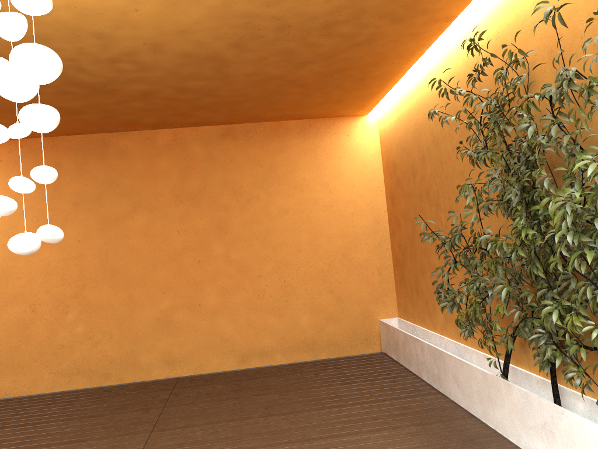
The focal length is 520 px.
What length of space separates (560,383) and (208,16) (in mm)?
3266

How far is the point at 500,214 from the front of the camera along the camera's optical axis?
12.3 ft

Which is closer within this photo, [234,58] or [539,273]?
[539,273]

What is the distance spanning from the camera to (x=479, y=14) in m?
3.79

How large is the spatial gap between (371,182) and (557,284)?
417cm

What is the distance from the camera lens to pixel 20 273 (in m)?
6.07

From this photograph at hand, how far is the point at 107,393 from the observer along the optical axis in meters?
5.67

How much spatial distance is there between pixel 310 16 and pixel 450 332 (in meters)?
3.10

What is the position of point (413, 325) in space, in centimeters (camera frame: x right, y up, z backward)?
(131, -115, -590)

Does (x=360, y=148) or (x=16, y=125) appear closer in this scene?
(x=16, y=125)

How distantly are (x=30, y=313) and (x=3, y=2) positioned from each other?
4.08 metres

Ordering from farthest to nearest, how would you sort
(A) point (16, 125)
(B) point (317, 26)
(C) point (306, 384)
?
(C) point (306, 384), (B) point (317, 26), (A) point (16, 125)

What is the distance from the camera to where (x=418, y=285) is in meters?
5.67

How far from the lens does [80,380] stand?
608cm

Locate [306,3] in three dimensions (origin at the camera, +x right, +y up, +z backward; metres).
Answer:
(0.05, 1.46, -3.42)

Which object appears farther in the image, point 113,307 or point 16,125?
point 113,307

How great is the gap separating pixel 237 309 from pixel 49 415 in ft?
7.45

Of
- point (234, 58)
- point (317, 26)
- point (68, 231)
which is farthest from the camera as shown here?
point (68, 231)

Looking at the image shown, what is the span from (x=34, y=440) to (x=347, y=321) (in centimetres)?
359

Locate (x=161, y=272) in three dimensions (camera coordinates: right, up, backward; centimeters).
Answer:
(-166, -58, -625)

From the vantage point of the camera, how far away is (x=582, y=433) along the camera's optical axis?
8.64ft

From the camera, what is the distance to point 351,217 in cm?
654

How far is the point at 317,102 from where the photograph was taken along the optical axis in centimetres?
581
